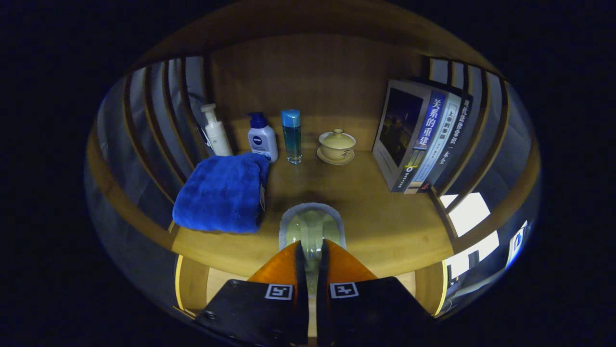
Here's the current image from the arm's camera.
- the folded blue towel at pixel (221, 193) z-depth: 23 cm
- farther of the saucer at pixel (336, 162) and the surface at (335, 194): The saucer at pixel (336, 162)
- the wooden countertop at pixel (385, 226) depth value: 25 cm
- deeper object, the white pump bottle at pixel (215, 131) vs the surface at (232, 113): The surface at (232, 113)
- spatial distance the wooden countertop at pixel (385, 226) to the folded blue towel at pixel (221, 193): 29 cm
- distance from camera to the blue cap at pixel (258, 120): 30 cm
- camera range to the surface at (345, 94): 32 cm
- d(the blue cap at pixel (258, 120), the saucer at pixel (336, 162)): 21 cm
